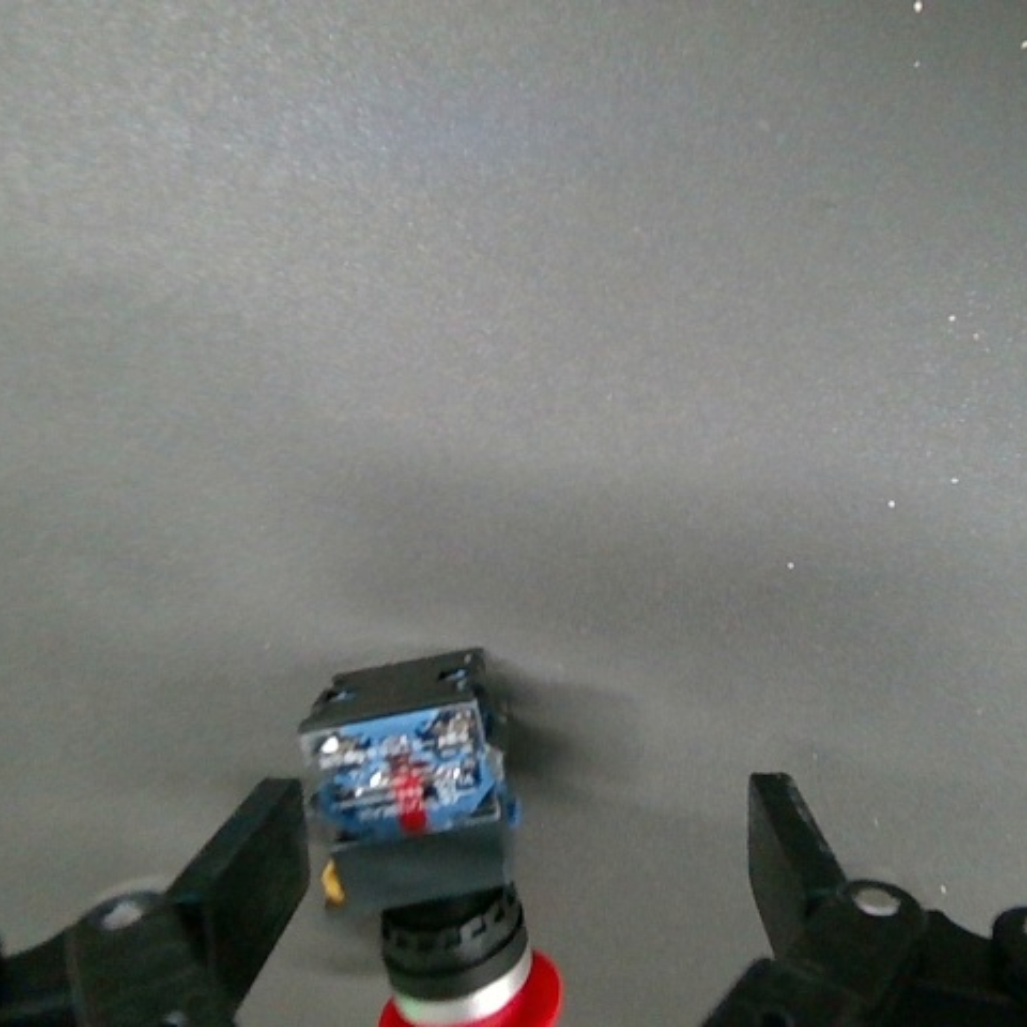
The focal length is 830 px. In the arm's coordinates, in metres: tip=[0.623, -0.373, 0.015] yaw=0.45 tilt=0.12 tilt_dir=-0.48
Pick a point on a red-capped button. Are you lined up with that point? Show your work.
Red-capped button: at (426, 859)
Spot straight below the gripper: (529, 791)
Offset right in the image ~ -0.018 m
Offset up in the image ~ 0.006 m, after correcting for the viewing angle (in raw pixels, the point is below the landing spot)
Image right, in the arm's axes = (cos(yaw), sin(yaw)) = (cos(0.45), sin(0.45)) = (0.900, 0.435)
Image up, in the arm's axes = (-sin(yaw), cos(yaw)) = (-0.435, 0.900)
Move = offset right * image right + offset up * image up = -0.018 * (0.900, 0.435) + 0.006 * (-0.435, 0.900) = (-0.019, -0.002) m
New position = tip + move = (0.623, -0.373) + (-0.019, -0.002) = (0.604, -0.375) m
Distance to move = sqrt((-0.019)**2 + (-0.002)**2) = 0.019 m
Lined up (within 0.02 m)? 0.019 < 0.02, so yes
